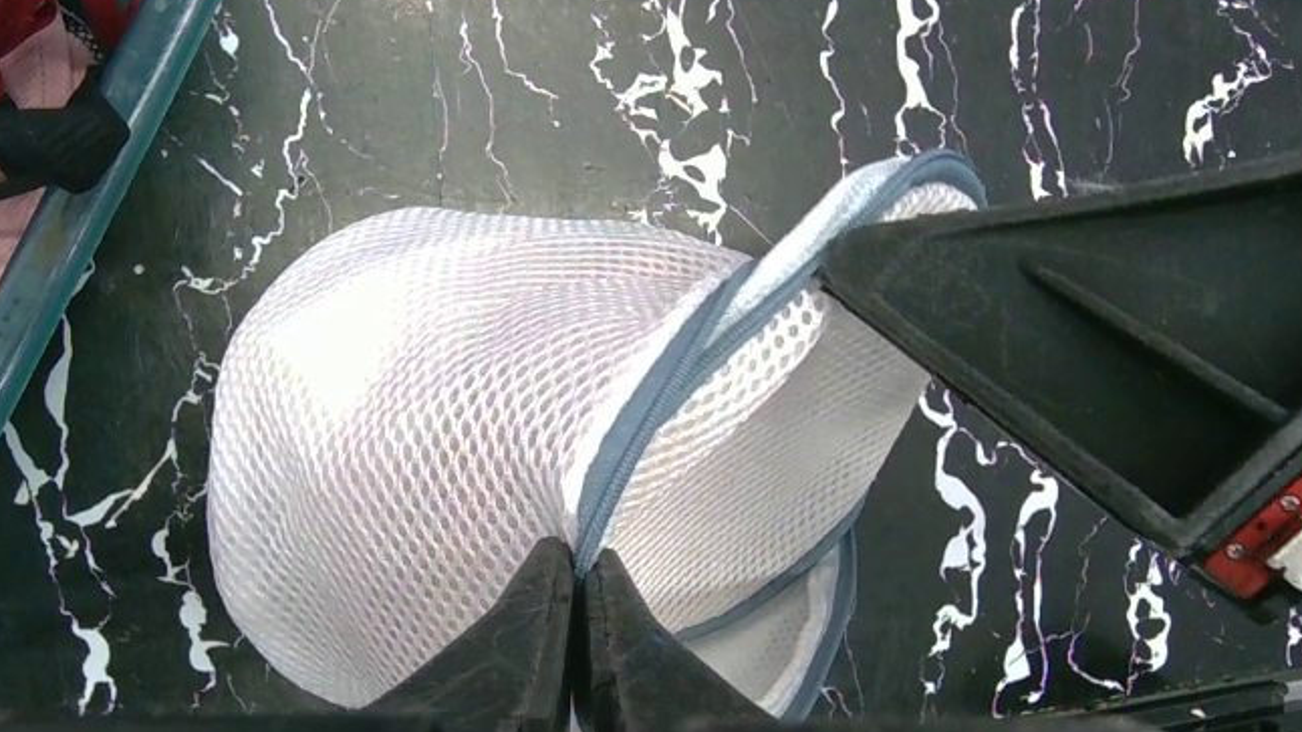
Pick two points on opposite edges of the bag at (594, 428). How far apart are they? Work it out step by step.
Actual span ≈ 16.0 cm
Endpoints: (211, 423), (896, 433)
Apparent span = √((896 − 211)² + (433 − 423)²) = 685 px
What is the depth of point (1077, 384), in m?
0.145
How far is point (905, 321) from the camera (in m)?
0.157
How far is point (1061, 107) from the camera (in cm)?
37.4
